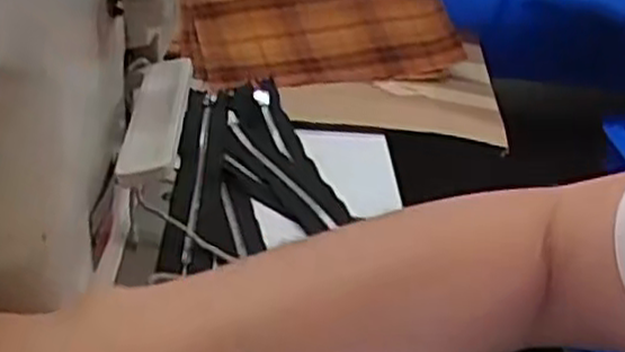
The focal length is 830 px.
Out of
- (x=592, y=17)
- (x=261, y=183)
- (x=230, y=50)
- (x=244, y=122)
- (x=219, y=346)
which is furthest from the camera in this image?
(x=592, y=17)

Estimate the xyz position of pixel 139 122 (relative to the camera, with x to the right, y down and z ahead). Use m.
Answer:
(-0.080, -0.025, 0.386)

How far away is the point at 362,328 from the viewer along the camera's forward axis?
0.322 meters

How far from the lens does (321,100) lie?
54.7cm

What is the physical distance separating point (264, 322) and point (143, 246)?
0.446 feet

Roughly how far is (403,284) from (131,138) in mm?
138

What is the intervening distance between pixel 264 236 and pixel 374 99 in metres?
0.164

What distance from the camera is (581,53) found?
0.720 m

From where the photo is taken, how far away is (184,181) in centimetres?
47.5

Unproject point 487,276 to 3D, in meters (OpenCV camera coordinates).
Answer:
(0.070, 0.040, 0.332)

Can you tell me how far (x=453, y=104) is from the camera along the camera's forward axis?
1.891 ft

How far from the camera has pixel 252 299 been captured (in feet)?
1.012

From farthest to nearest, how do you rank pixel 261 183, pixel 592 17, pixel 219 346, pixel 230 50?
1. pixel 592 17
2. pixel 230 50
3. pixel 261 183
4. pixel 219 346

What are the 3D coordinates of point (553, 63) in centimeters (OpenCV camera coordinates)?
(21.8, -10.1, 74.6)

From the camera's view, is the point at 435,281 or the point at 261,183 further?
the point at 261,183

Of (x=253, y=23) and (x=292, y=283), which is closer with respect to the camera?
(x=292, y=283)

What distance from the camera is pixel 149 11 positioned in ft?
1.180

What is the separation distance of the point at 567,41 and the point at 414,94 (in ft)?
0.710

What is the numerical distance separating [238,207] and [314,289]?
149 mm

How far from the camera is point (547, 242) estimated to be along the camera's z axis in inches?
13.42

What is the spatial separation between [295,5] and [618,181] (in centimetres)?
33.0

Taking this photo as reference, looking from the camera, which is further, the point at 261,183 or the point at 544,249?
the point at 261,183

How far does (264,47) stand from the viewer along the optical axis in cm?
59.0
